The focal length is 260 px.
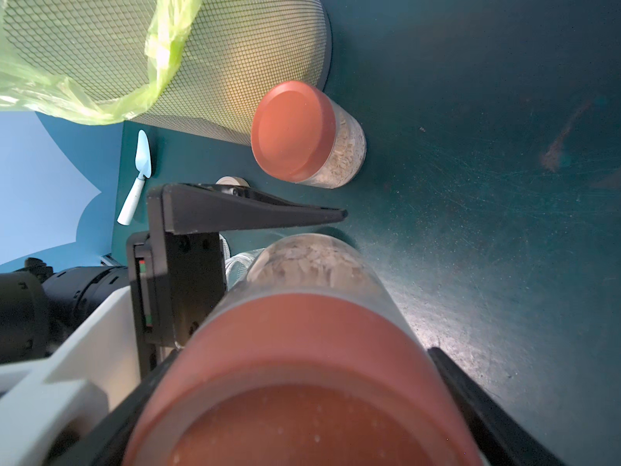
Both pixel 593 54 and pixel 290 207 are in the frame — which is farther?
pixel 593 54

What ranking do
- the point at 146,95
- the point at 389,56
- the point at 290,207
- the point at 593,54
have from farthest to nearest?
the point at 389,56 > the point at 593,54 > the point at 146,95 > the point at 290,207

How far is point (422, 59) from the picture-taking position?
26.8 centimetres

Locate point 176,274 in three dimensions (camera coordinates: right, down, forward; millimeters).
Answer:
(-61, 17, 117)

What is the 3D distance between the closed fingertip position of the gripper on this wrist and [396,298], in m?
0.219

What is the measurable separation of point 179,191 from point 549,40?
0.308 metres

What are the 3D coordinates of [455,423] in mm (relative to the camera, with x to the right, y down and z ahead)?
(33, 41, 64)

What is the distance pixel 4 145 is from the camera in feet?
1.586

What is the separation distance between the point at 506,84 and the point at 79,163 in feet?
2.649

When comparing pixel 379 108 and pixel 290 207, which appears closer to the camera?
pixel 290 207

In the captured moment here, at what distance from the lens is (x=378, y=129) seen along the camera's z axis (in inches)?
11.60

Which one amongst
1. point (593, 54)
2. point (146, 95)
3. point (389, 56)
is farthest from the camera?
point (389, 56)

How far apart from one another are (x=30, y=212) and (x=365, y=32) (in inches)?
29.62

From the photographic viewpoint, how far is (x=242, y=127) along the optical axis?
305 millimetres

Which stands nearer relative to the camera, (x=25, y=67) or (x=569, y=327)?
(x=25, y=67)

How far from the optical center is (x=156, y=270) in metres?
0.114

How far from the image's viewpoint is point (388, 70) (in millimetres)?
286

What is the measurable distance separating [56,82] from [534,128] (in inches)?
13.93

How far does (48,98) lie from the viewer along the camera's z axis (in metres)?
0.149

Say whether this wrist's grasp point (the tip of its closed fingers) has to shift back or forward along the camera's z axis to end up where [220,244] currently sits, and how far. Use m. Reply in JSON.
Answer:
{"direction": "forward", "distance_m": 0.046}

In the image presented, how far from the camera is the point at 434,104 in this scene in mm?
265

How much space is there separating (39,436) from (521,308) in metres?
0.305

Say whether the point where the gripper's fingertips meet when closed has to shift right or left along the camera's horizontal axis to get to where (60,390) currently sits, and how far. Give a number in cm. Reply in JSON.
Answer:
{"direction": "left", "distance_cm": 6.1}

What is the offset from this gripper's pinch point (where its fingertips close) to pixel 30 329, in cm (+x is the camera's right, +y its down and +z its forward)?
(-14.1, 0.1, 3.3)

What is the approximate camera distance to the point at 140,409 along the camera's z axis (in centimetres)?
6.8

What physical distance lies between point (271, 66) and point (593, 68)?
266 mm

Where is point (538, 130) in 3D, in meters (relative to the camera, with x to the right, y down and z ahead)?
(0.192, -0.081, 0.227)
